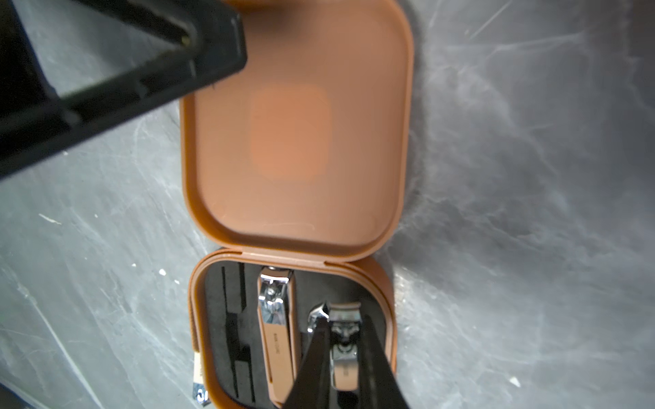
Input: Let me check the distance from the metal clipper near column 344, row 373 to the point at column 355, row 87. (Unit: mm) No need to be exact. Answer in JSON.
Output: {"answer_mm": 109}
Input: depth check: the point at column 127, row 237 vs the metal clipper near column 344, row 373, which is farther
Answer in JSON.
Output: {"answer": "point at column 127, row 237"}
Input: What depth would a depth sensor at the camera report for the point at column 564, row 209 in mm? No need to be exact. Answer in JSON.
Output: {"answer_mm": 100}
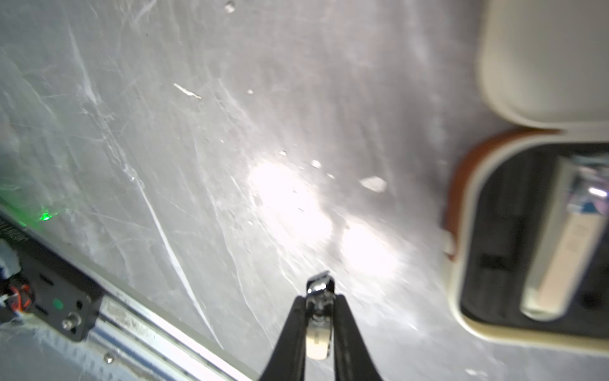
Input: Let me check the distance from the metal clipper near column 318, row 336 to the open cream case near column 543, row 59. (Unit: mm) No need to be exact. Answer in JSON.
Output: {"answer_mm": 149}
Input: depth check: the open cream case near column 543, row 59 vs the point at column 183, row 40, which is farther
Answer in JSON.
Output: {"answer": "point at column 183, row 40"}
Input: What depth would a depth sensor at the camera report for the metal clipper near column 318, row 336 in mm? No need to be exact. Answer in JSON.
Output: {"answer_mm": 84}
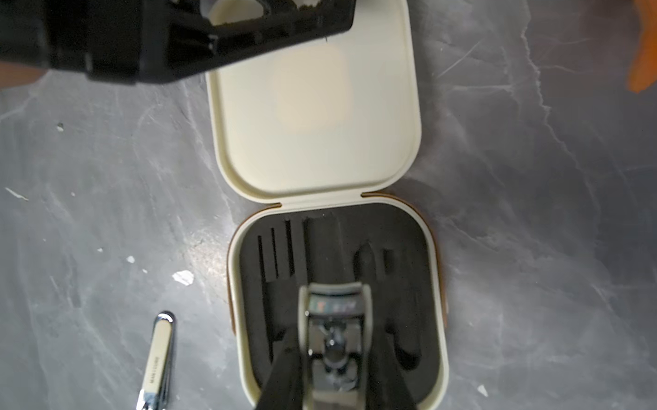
Input: Let me check the distance from the point at column 56, row 298 to the point at column 493, row 3. (Unit: mm) No need to be exact. Answer in JSON.
Output: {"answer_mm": 306}
Input: depth check: the point at column 639, row 4 vs the point at column 557, row 404, which is farther
Answer in JSON.
Output: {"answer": "point at column 557, row 404"}
Input: What depth would a depth sensor at the camera report for the point at column 232, row 263 in mm? No need to be exact. Answer in JSON.
Output: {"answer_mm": 167}
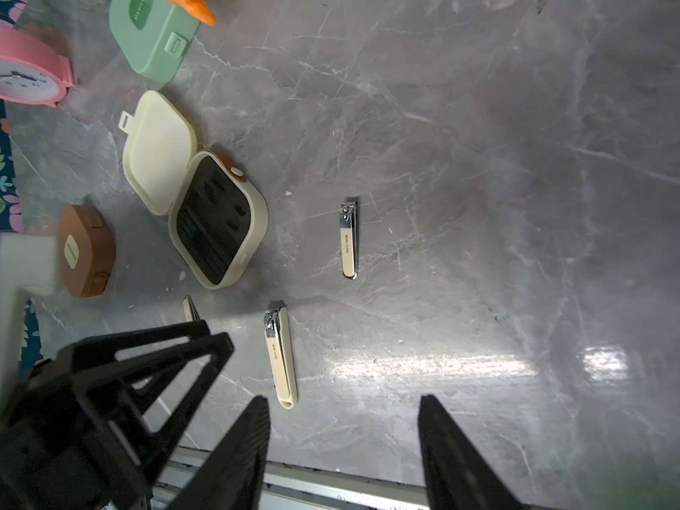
Input: Let me check the distance from the point at column 361, row 115 to the cream case near column 160, row 150. (Unit: mm) No need to be exact. Answer in JSON.
Output: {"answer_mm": 252}
Input: depth check: the point at column 238, row 172 vs the cream case near column 160, row 150, which is farther
Answer in JSON.
Output: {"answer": "cream case near column 160, row 150"}
Input: What depth would a depth sensor at the camera report for the point at column 104, row 123 in mm? No need to be exact. Answer in JSON.
Output: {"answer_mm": 380}
